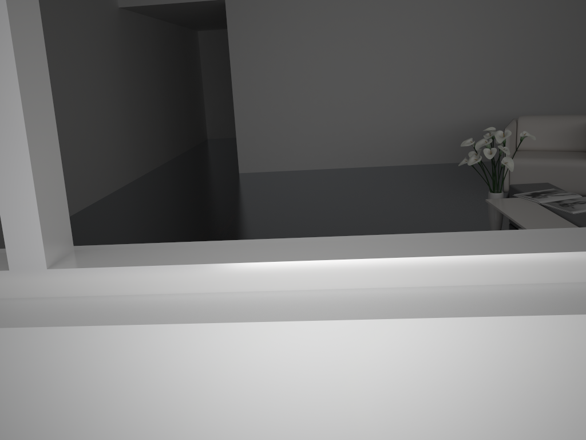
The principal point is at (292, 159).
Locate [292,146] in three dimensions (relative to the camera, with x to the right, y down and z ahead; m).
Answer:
(0.00, -0.17, 6.70)

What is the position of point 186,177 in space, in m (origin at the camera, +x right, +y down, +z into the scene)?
(-1.42, 0.24, 6.76)

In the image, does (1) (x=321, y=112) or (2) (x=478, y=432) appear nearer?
(2) (x=478, y=432)

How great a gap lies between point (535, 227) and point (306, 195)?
8.92 ft

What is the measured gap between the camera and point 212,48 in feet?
34.5

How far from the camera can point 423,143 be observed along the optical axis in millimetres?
6566

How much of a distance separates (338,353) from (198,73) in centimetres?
951

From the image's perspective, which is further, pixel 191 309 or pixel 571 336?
pixel 571 336

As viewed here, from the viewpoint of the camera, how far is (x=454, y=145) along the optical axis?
6.54 metres

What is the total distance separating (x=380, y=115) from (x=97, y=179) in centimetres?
355

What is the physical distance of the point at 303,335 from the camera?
1343 millimetres

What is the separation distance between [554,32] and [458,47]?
117cm

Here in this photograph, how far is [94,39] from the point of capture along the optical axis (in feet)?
19.1

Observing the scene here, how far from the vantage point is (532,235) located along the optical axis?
1035 mm

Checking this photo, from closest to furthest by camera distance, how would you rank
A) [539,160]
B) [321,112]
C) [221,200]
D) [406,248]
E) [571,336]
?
[406,248] → [571,336] → [539,160] → [221,200] → [321,112]

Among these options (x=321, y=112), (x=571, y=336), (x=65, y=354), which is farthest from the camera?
(x=321, y=112)

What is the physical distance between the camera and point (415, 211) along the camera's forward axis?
4506mm

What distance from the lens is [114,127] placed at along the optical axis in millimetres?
6232

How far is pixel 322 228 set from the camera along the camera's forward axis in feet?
13.7

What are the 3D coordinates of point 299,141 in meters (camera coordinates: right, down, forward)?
(0.09, -0.24, 6.68)

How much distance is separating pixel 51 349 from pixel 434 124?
5772 millimetres

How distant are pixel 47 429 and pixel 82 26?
195 inches

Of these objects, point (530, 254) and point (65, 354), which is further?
point (65, 354)
